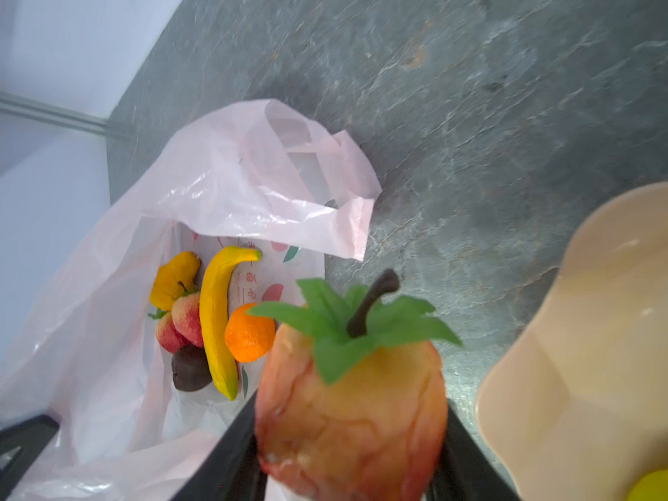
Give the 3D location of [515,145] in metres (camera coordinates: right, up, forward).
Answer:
(0.118, 0.063, 0.177)

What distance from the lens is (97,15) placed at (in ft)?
1.580

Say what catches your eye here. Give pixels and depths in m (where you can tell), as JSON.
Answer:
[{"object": "bumpy orange fruit", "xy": [249, 332], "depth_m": 0.316}, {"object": "dark fruit", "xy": [189, 369], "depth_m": 0.386}, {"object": "red strawberry", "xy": [350, 412], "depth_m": 0.063}, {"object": "yellow fruit", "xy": [174, 277], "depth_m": 0.421}, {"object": "banana", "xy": [218, 321]}]

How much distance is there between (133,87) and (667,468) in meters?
0.786

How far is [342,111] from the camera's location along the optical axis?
0.832 feet

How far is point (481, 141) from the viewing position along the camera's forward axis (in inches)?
7.42

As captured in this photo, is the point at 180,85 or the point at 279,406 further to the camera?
the point at 180,85

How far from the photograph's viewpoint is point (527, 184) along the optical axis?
0.572 feet

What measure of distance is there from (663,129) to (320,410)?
0.687ft

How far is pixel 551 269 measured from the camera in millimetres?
170

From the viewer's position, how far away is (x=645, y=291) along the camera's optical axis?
137 mm

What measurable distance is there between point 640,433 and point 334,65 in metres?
0.315

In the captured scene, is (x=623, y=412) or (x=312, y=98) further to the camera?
(x=312, y=98)

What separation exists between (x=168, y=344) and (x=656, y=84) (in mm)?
544

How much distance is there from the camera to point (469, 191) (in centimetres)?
19.5

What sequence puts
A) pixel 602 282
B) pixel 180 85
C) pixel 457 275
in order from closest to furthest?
pixel 602 282 → pixel 457 275 → pixel 180 85

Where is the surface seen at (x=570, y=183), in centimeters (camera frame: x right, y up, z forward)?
(14.0, 3.7, 16.2)

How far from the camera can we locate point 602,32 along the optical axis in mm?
149
